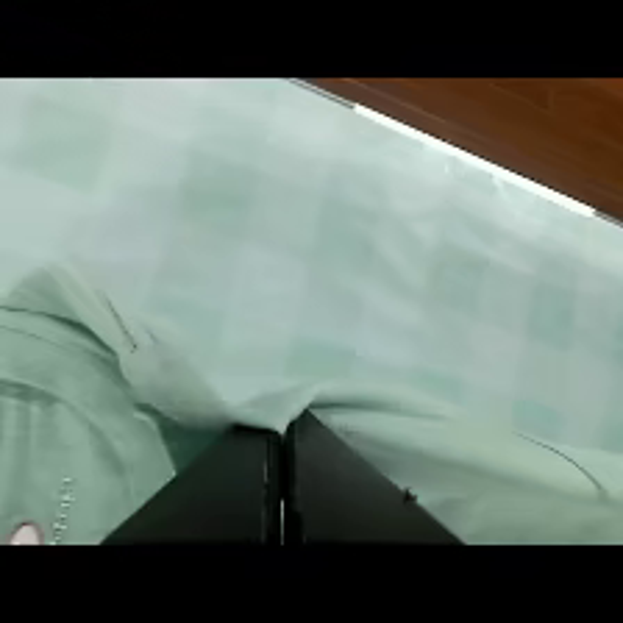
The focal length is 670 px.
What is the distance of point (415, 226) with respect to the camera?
0.388 metres

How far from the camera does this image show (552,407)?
416mm

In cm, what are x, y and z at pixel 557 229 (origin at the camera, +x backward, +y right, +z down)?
(-43.2, 17.3, -6.0)

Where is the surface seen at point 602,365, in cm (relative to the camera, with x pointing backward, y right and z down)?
(-43.6, 20.3, 2.8)

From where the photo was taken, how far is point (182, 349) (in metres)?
0.326

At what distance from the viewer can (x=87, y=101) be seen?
1.049 feet

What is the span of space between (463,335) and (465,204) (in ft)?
0.262

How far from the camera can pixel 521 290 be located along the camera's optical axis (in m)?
0.415

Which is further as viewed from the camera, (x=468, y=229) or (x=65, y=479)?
(x=468, y=229)

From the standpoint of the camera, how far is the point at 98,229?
0.316 metres

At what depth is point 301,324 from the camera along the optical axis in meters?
0.351

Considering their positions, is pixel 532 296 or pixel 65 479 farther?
pixel 532 296

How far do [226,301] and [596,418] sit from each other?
0.257 meters

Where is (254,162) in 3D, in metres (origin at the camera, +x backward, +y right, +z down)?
(-0.351, -0.019, -0.084)

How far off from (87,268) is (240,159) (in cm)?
9.8

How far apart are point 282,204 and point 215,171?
3.9 centimetres

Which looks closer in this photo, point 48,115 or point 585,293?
point 48,115

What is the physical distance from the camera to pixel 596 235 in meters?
0.445

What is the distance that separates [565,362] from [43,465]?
1.031 feet

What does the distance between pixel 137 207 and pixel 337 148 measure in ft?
0.389

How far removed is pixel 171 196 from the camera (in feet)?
1.087
